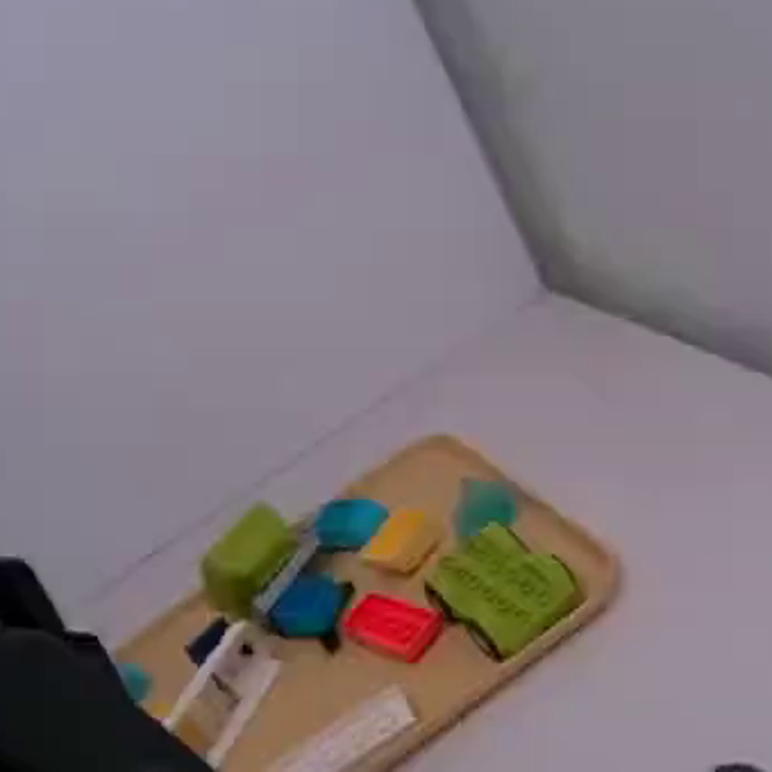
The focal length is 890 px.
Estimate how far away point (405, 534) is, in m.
0.579
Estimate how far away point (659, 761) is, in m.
0.392
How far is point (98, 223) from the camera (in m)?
0.675
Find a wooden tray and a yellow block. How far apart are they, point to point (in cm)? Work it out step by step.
Wooden tray: at (319, 684), depth ≈ 53.3 cm
Yellow block: at (405, 539), depth ≈ 57.7 cm
Offset in the image plane ≈ 9.8 cm
Depth offset = 57.7 - 53.3 = 4.4 cm
Distance = sqrt(offset in the image plane^2 + depth offset^2) = sqrt(9.8^2 + 4.4^2) = 10.7 cm
